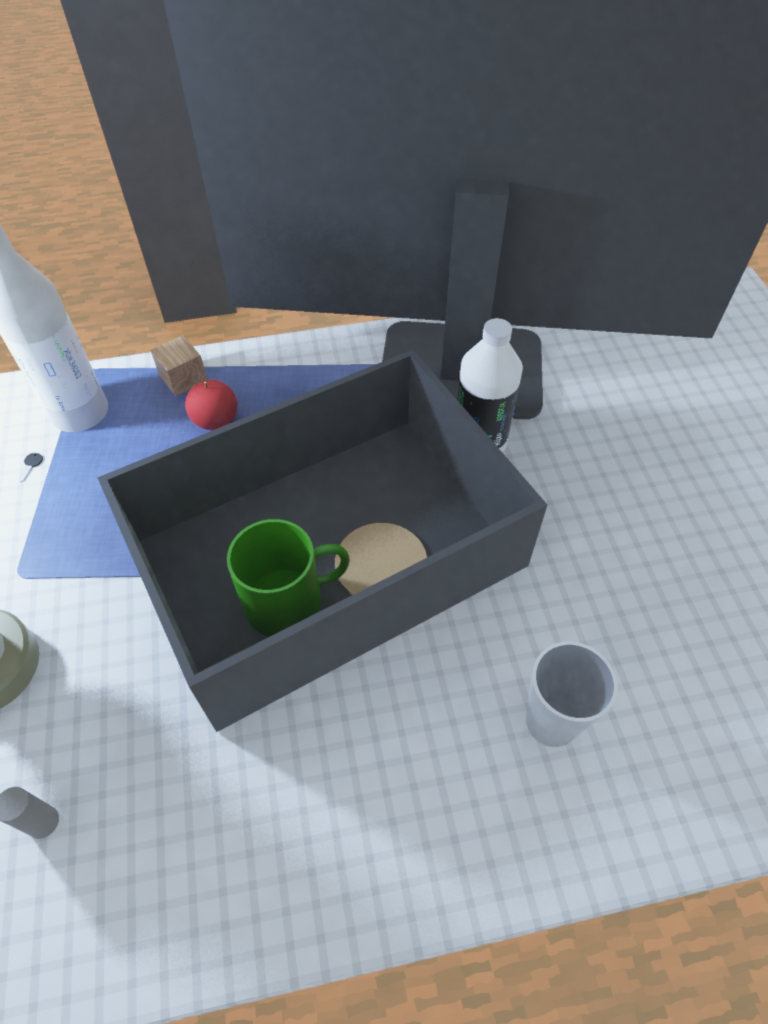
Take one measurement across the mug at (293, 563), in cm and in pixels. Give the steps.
Physical span ≈ 10.4 cm
Edges: (237, 592), (332, 544)
Span in the image = √((332 − 237)² + (592 − 544)²) = 106 px
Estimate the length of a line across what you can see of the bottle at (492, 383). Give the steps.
Physical span ≈ 6.8 cm
Edges: (460, 377), (518, 388)
Span in the image = √((518 − 460)² + (388 − 377)²) = 59 px
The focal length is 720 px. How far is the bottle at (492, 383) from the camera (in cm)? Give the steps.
Distance from the camera = focal length × physical span / span in the image = 720 × 6.8 / 59 = 83.0 cm
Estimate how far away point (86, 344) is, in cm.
233.0
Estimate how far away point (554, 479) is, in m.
0.890
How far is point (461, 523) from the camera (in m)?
0.847
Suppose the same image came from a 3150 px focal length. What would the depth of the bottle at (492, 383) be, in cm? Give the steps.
Distance from the camera = focal length × physical span / span in the image = 3150 × 6.8 / 59 = 363.1 cm
